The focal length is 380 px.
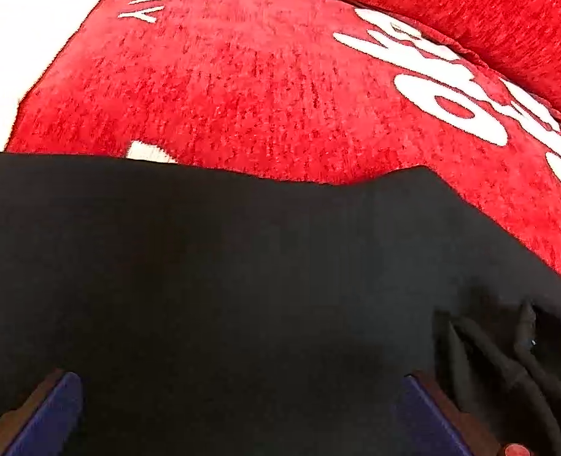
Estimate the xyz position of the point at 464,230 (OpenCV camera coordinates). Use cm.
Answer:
(9.8, 0.0, 18.5)

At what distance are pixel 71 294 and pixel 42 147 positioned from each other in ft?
0.309

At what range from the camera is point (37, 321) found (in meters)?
0.117

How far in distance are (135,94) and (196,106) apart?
38mm

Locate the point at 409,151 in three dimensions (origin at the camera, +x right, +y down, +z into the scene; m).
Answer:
(0.087, -0.052, 0.239)

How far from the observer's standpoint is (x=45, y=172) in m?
0.147

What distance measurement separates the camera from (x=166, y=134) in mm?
190

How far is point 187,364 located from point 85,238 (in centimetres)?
6.6

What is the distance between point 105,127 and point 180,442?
0.160 meters

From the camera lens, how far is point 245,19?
0.282 m

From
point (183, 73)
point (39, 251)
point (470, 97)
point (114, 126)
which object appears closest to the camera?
point (39, 251)

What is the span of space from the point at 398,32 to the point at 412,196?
26.9cm

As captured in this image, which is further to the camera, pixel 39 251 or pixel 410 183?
pixel 410 183

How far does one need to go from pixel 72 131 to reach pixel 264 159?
10.6 cm

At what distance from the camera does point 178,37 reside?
0.803 feet

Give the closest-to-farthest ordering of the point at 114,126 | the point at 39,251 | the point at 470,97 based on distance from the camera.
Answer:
the point at 39,251
the point at 114,126
the point at 470,97

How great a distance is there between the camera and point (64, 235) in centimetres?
13.6

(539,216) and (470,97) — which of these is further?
(470,97)

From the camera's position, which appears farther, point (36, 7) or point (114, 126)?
point (36, 7)

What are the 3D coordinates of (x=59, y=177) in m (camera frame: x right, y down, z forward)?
(-0.097, -0.025, 0.147)

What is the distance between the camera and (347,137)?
0.746 feet

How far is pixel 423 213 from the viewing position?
18.3cm

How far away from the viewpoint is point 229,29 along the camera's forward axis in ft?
0.872
